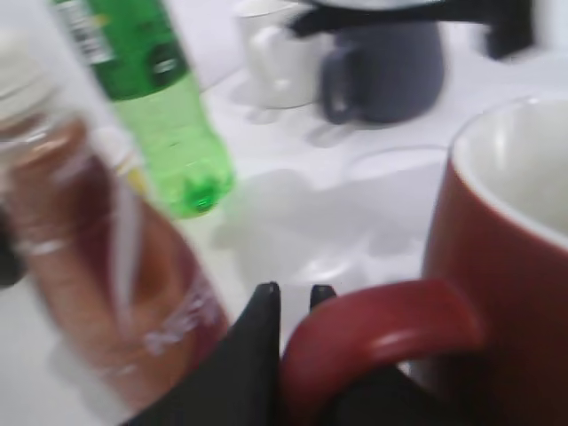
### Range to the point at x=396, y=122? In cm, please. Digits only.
34.5

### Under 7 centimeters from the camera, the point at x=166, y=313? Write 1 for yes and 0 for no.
0

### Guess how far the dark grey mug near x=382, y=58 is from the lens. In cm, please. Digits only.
30.9

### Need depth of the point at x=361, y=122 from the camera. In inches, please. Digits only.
14.1

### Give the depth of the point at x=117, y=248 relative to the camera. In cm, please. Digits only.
13.7

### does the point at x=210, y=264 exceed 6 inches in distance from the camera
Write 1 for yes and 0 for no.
1

